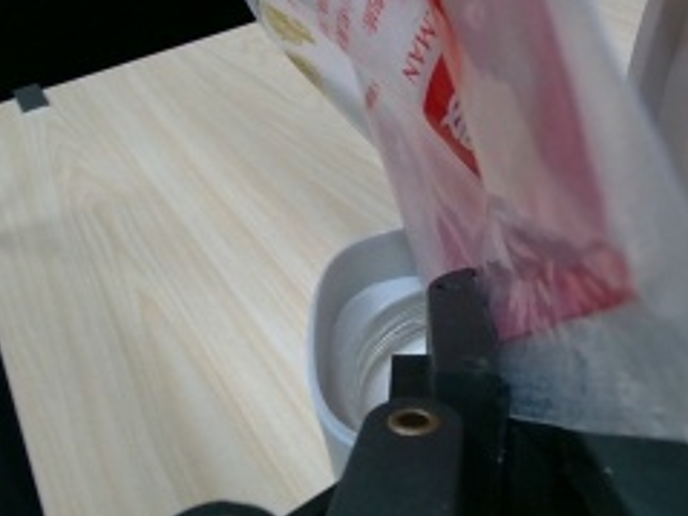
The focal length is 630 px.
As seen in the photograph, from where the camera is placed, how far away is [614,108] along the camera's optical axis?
0.218 feet

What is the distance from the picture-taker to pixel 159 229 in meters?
0.382

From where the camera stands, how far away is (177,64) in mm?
565

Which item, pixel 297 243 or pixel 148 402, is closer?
pixel 148 402

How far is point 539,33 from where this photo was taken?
0.226ft

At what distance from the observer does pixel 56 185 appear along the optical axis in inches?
17.28

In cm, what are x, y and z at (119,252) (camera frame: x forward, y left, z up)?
(37.0, 12.4, 0.3)

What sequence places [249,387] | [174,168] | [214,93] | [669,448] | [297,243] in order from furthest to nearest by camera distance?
[214,93] > [174,168] > [297,243] > [249,387] > [669,448]

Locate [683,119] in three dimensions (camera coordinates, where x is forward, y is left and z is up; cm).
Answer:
(13.7, -7.9, 3.2)

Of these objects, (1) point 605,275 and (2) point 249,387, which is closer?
(1) point 605,275

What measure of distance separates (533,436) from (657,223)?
3.2cm

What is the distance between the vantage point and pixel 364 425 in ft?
0.243

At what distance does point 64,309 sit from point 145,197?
0.318 feet

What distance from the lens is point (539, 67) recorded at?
0.071 meters

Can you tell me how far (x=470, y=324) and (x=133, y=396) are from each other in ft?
0.761

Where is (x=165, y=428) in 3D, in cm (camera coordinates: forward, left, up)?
(27.0, 7.4, -7.1)

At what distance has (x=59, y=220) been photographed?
406 mm

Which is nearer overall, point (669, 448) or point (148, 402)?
point (669, 448)

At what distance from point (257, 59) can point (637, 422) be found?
523mm

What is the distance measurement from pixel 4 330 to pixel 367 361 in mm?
237

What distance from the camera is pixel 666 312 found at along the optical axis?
0.069 meters

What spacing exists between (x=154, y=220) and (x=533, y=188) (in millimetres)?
339

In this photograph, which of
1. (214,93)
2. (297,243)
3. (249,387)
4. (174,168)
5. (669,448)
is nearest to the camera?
(669,448)
